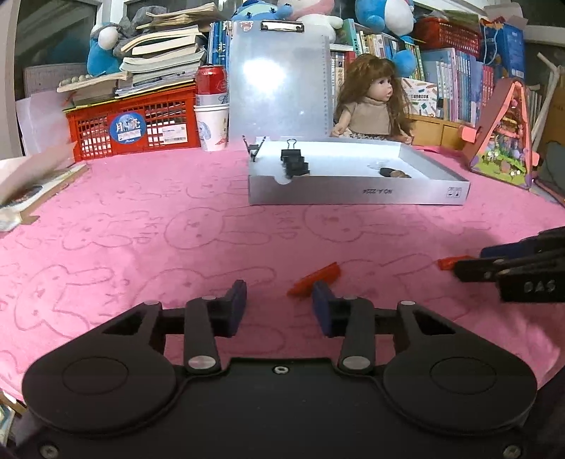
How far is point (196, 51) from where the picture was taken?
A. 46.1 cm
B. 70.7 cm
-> A
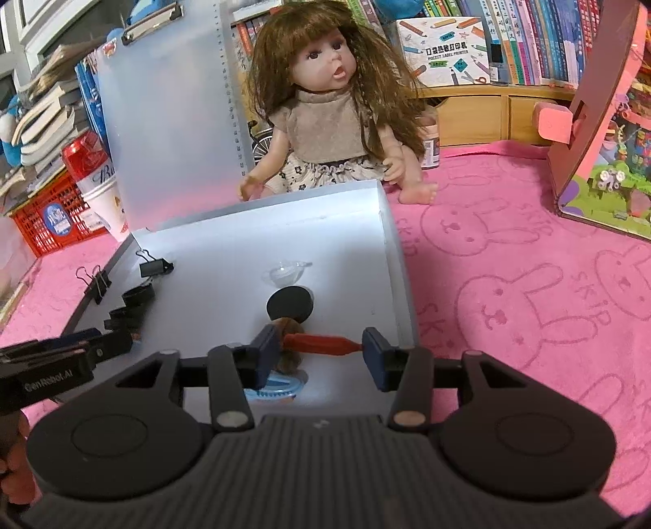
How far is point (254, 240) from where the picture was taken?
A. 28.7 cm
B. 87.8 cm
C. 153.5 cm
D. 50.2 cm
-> A
